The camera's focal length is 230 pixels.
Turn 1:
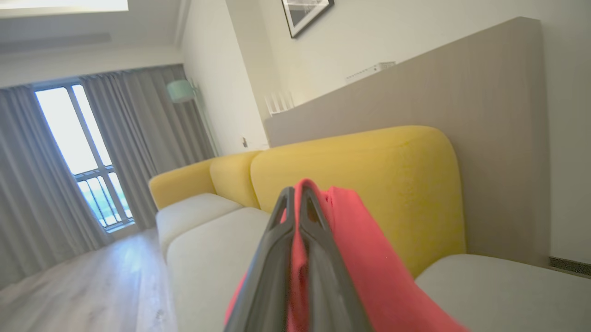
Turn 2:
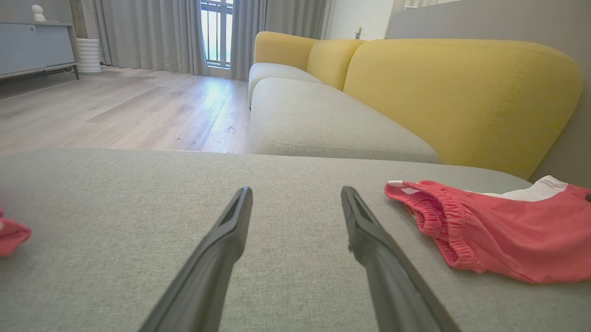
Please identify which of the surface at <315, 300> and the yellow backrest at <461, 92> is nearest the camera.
surface at <315, 300>
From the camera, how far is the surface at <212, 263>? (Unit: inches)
3
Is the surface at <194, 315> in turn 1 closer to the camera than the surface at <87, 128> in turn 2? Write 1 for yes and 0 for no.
1
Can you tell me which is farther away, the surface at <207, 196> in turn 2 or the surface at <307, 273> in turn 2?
surface at <207, 196> in turn 2
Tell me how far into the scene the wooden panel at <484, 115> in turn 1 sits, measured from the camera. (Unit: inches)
25
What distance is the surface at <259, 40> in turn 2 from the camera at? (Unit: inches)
97
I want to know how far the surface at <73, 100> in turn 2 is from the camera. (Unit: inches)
63
